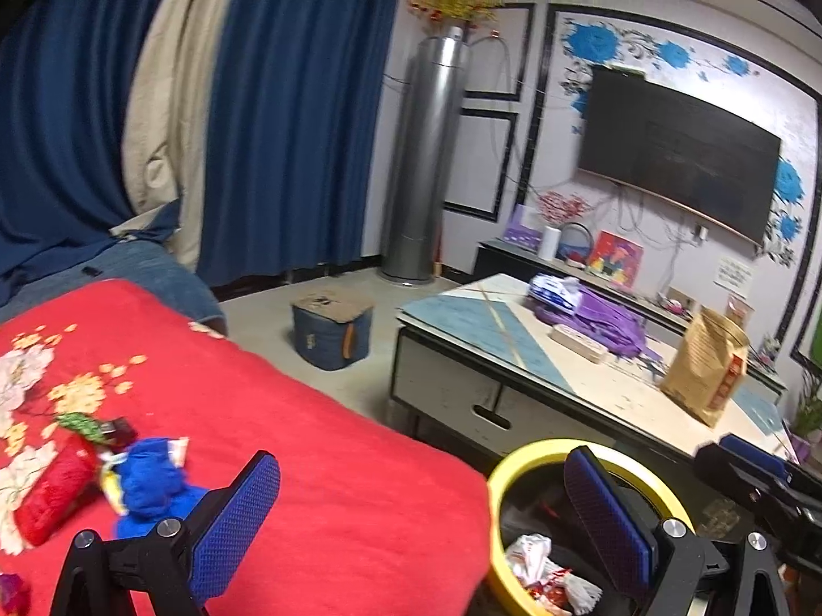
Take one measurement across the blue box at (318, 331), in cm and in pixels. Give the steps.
Actual span ≈ 34.0 cm
Opposite edges: (290, 331), (371, 331)
Span in the image = 371 − 290 = 81 px
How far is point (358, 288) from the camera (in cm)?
219.2
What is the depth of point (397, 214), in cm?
224.0
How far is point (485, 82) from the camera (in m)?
1.86
